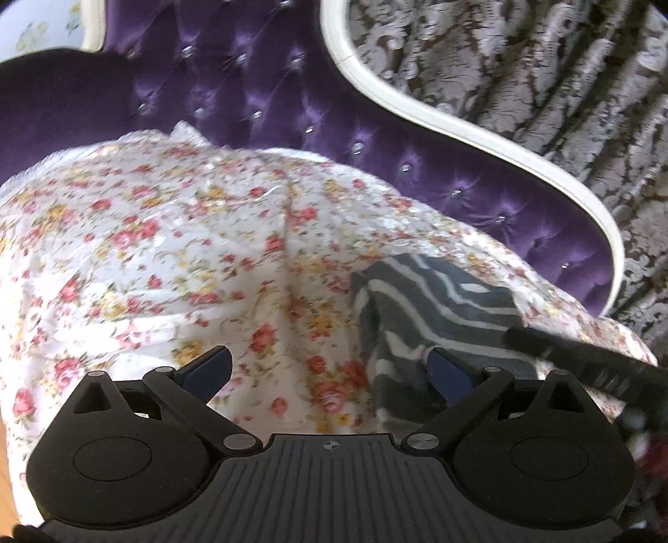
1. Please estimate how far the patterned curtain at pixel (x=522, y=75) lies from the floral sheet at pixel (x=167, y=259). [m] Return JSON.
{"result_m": 0.572}
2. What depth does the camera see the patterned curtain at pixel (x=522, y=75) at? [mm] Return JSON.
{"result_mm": 358}
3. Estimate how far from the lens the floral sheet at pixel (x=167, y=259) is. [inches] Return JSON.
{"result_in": 9.8}
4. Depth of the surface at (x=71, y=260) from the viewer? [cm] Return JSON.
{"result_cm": 20.6}
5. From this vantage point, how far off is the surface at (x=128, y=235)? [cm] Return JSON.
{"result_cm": 24.8}
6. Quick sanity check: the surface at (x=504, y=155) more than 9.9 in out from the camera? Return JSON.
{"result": true}
